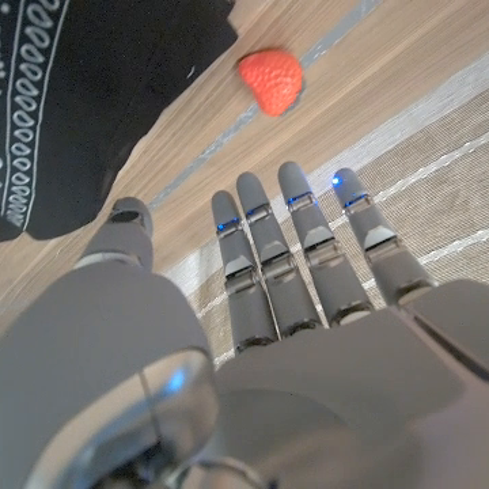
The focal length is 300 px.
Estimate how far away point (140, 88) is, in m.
0.19
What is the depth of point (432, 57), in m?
0.35
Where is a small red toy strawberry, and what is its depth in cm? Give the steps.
Pixel: (270, 82)
Edge pixels: (251, 92), (299, 62)
Size in the image = √((299 - 251)² + (92 - 62)²) = 57 px
Real size ≈ 4.1 cm
Depth = focal length · real size / size in the image = 300 · 4.1 / 57 = 21.6 cm
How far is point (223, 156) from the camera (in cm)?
35.0
